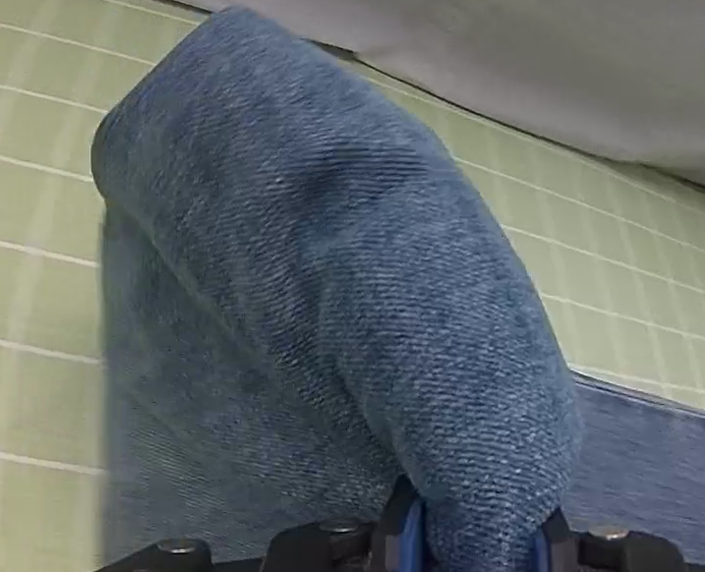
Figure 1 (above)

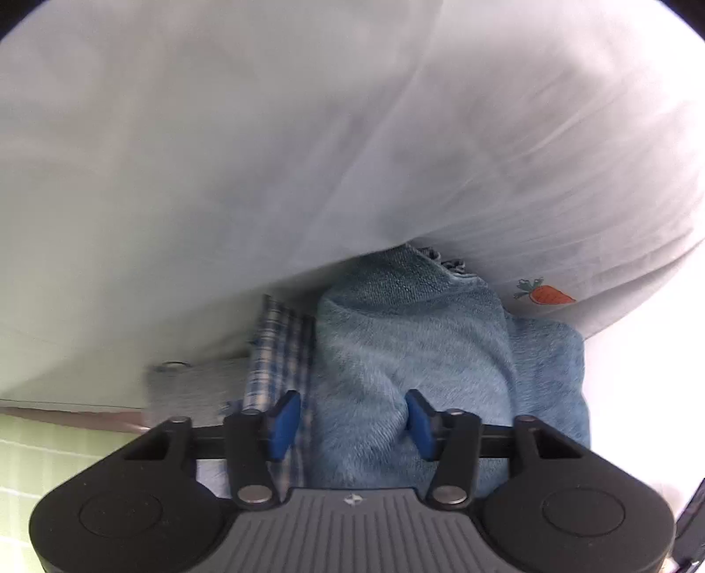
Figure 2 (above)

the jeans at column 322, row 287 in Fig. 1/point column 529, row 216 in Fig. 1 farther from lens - Point column 529, row 216 in Fig. 1
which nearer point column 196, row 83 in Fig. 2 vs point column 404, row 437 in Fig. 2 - Point column 196, row 83 in Fig. 2
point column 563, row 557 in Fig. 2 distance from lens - 0.035 m
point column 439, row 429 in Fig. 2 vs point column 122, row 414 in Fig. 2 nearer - Point column 439, row 429 in Fig. 2
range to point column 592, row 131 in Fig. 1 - 0.528 m
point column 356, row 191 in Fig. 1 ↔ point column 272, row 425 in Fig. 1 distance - 0.051 m
